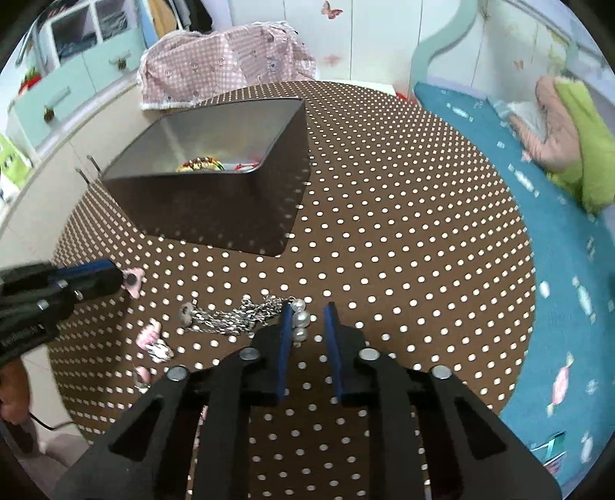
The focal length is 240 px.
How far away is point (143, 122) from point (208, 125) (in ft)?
3.305

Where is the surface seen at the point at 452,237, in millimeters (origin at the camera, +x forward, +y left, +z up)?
(151, -106, 10)

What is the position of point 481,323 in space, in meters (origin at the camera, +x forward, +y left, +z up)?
(0.115, -0.110, -0.045)

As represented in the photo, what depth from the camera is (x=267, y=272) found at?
14.8 centimetres

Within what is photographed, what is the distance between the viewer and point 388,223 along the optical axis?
162 millimetres

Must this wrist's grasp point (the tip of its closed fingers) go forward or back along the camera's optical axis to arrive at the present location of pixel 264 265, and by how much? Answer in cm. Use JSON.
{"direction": "forward", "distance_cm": 2.2}

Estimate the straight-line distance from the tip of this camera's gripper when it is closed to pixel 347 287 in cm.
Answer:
2.9

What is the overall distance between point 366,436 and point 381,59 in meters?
1.606

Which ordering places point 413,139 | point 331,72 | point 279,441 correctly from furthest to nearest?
point 331,72 → point 413,139 → point 279,441

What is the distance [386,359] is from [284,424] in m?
0.070

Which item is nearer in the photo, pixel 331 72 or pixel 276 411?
pixel 276 411

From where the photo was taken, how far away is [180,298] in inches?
5.63

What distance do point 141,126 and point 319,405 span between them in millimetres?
1193

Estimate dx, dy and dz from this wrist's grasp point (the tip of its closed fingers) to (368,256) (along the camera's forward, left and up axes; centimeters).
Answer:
(2.0, -3.8, 3.3)

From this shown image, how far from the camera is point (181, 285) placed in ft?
0.489

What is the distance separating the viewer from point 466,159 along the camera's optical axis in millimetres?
203

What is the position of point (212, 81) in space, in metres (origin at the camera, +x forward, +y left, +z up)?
(0.706, 0.372, 0.667)

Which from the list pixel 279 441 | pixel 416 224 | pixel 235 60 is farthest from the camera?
pixel 235 60

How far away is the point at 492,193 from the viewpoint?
174mm

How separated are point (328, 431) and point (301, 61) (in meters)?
1.392

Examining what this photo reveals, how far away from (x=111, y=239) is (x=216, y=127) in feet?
0.498

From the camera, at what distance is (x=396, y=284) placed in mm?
137

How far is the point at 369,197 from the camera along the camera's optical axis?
0.581 feet

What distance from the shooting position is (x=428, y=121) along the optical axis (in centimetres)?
25.1

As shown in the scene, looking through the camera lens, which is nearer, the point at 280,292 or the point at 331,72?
the point at 280,292

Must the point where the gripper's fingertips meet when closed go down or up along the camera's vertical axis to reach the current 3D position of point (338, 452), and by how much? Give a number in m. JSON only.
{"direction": "down", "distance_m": 0.065}

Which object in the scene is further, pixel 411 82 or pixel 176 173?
pixel 411 82
